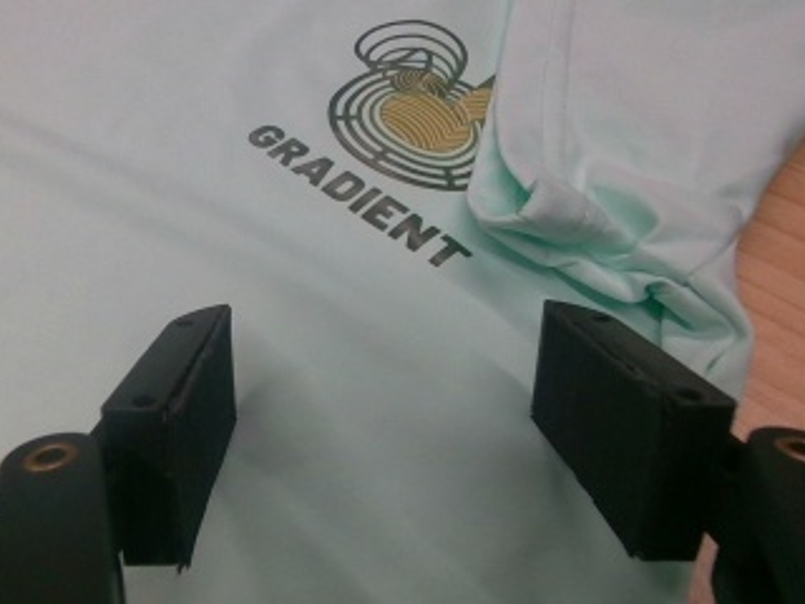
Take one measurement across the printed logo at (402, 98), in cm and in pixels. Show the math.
True span: about 4.0 cm
Endpoints: (348, 84), (484, 120)
Span in pixels = sqrt((484 - 348)^2 + (120 - 84)^2) = 141 px
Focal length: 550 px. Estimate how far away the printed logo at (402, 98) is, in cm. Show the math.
Depth = focal length * true span / span in pixels = 550 * 4.0 / 141 = 15.6 cm
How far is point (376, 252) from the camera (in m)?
0.126
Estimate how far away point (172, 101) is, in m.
0.156
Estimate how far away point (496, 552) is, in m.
0.093
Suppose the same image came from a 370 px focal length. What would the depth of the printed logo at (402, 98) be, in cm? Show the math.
Depth = focal length * true span / span in pixels = 370 * 4.0 / 141 = 10.5 cm
